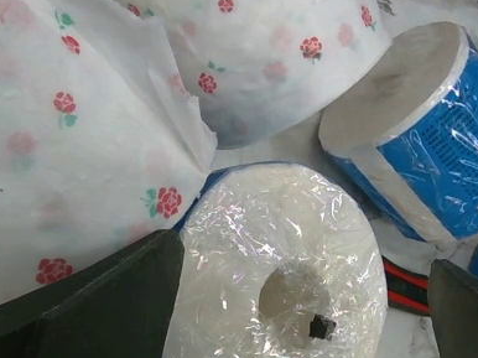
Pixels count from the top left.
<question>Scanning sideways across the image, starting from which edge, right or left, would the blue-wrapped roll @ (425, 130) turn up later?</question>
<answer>left</answer>
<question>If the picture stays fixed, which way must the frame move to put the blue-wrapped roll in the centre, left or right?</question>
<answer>right</answer>
